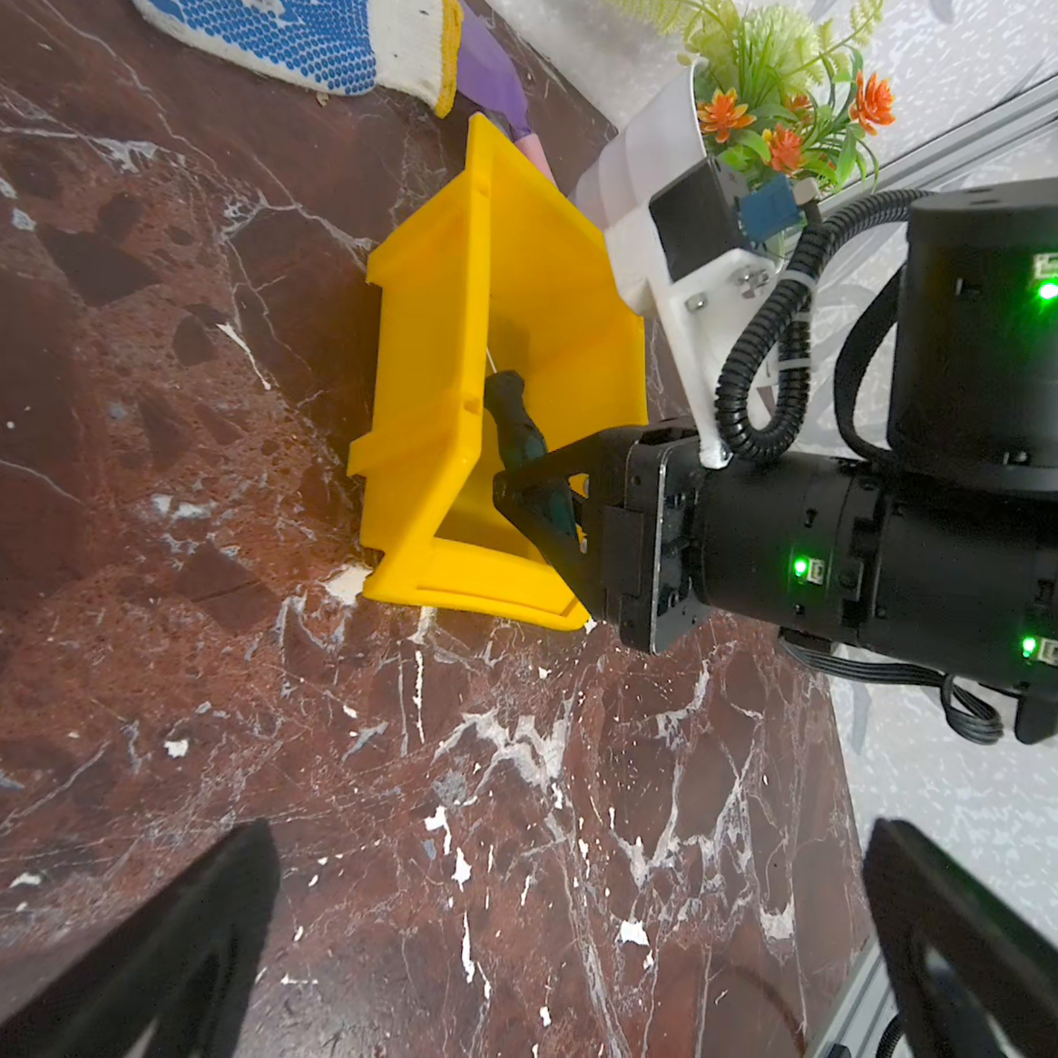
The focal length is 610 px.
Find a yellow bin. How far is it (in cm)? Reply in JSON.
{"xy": [527, 303], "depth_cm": 32.7}
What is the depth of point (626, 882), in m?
0.339
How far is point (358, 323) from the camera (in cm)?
27.8
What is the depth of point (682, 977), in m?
0.362
